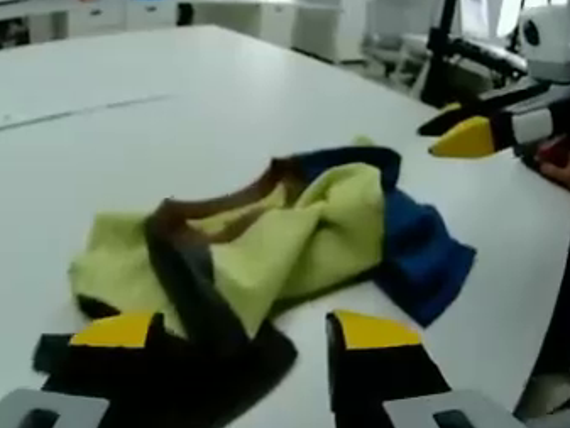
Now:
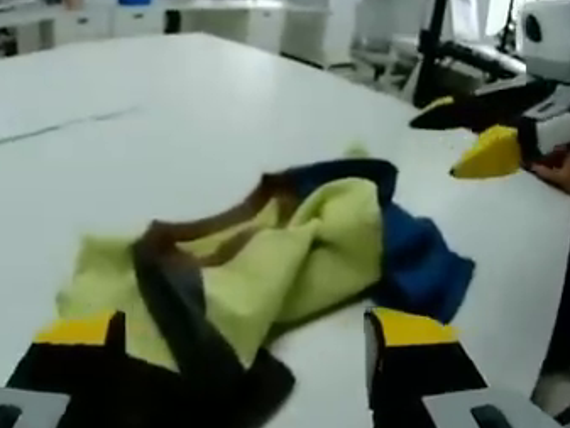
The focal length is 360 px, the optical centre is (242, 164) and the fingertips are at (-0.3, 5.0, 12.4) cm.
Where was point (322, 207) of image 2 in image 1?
[327, 190]
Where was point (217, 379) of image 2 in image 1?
[222, 347]
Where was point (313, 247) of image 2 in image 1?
[318, 227]
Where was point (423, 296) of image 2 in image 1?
[423, 281]
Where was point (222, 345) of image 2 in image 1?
[229, 315]
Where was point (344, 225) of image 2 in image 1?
[348, 207]
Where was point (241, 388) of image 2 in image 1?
[244, 357]
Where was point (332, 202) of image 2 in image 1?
[337, 185]
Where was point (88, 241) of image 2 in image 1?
[102, 217]
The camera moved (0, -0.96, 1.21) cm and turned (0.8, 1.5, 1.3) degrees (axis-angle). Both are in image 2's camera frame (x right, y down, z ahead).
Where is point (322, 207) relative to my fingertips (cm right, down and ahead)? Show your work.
Match in image 1: (327, 190)
Lens distortion: small
Corrected for the turn = (327, 190) rotated by (-0.8, -1.5, -1.3) degrees = (318, 193)
Parallax in y = 193 − 207 = -14 px
Pixels from centre = 193 − 164 = 29 px
Depth = (focal length × move down − pixels from centre × move ahead) / parallax = (360 × (-0.96) − 29 × 1.21) / (-14) = (-345.6 − 35.09) / (-14) = -380.69 / (-14) = 27.2 cm
Right of the camera = (x − centre x) × depth / focal length = (322 − 242) × 27.2 / 360 = 6.0 cm
Down from the camera = (y − centre y) × depth / focal length = (207 − 164) × 27.2 / 360 = 3.2 cm
From the fingertips = (right, down, depth) − fingertips = (6.0, 3.2, 27.2) − (-0.3, 5.0, 12.4) = (6.3, -1.8, 14.8) cm
Would closing now pinch that exact spot? no
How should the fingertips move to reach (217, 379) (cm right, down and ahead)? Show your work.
Match in image 1: (222, 347)
Lens distortion: too large to triangulate
Depth ≈ 15.2 cm
Right of the camera ≈ -1.2 cm
Down from the camera ≈ 10.5 cm
From the fingertips = (right, down, depth) − fingertips = (-1.2, 10.5, 15.2) − (-0.3, 5.0, 12.4) = (-0.9, 5.5, 2.8) cm
Would closing now pinch that exact spot? no
